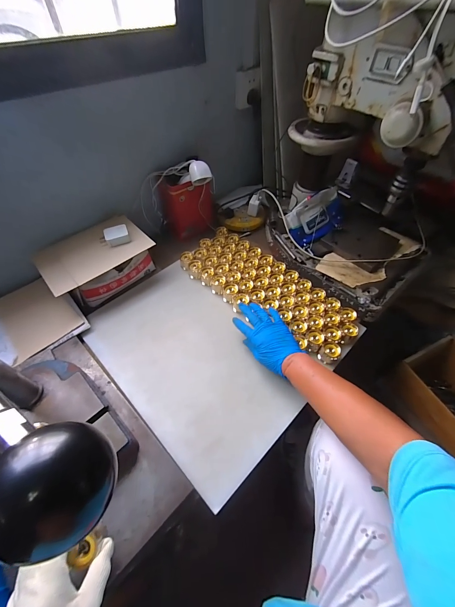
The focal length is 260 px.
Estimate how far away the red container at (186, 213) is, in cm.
79.1
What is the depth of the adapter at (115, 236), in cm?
66.0
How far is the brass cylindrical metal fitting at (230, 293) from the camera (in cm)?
68.9
